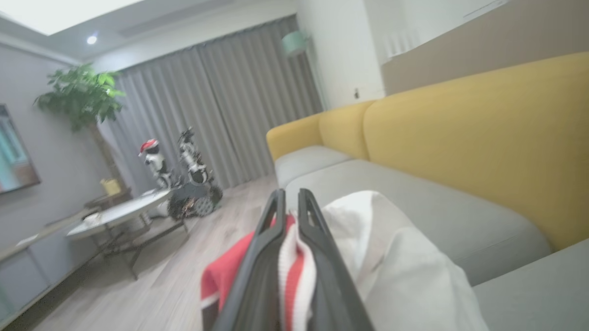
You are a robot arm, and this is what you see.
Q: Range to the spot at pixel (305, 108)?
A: 358.5 cm
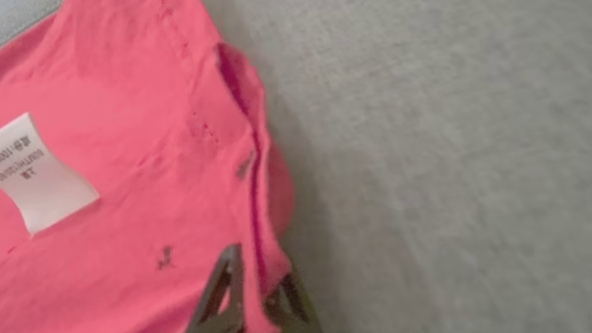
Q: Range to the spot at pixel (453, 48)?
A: 14.3 cm
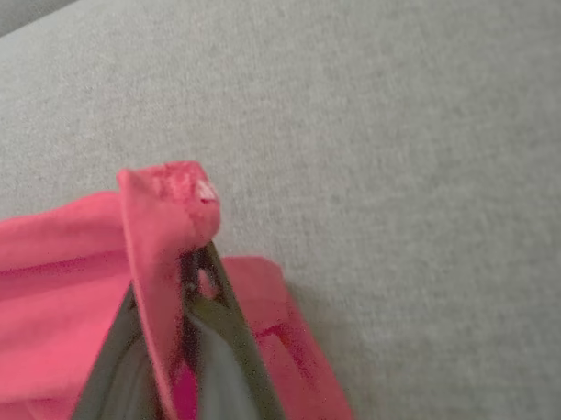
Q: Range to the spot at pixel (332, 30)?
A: 19.4 cm
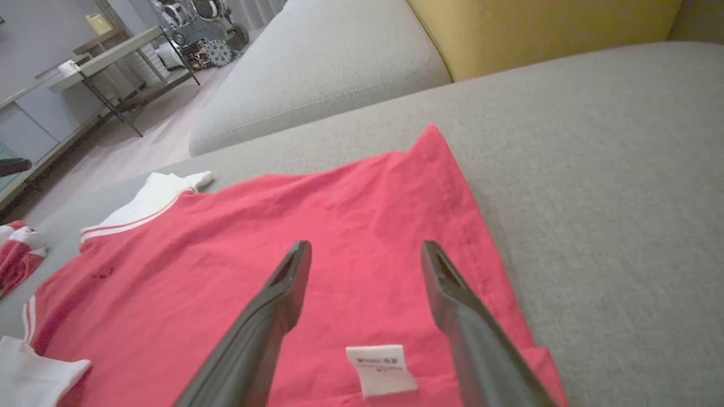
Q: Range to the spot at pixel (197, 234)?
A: 24.5 cm
